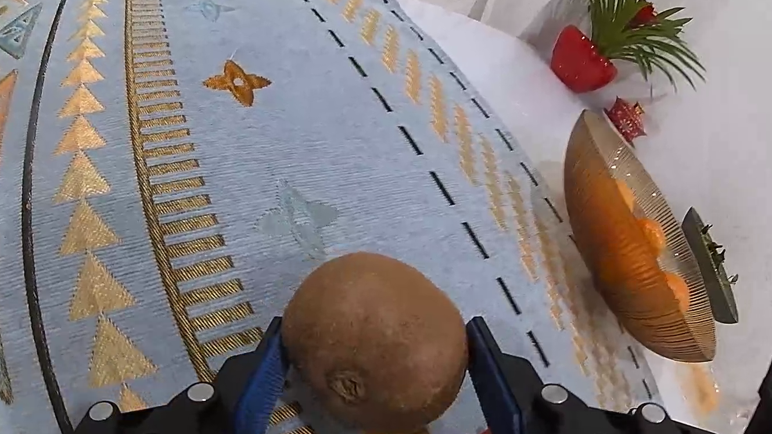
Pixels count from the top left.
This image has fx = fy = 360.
Please tell me the depth of the green plant @ (625,22) as seen from the camera. I need it in metres. Tell me briefly.
Approximately 0.487 m.
Not the length, the width: how wide is the brown kiwi @ (373,339), in metres? Tell me briefly.
That'd be about 0.049 m.
which is nearer, the small red ornament @ (626,115) or the brown kiwi @ (373,339)
Tell me briefly.
The brown kiwi.
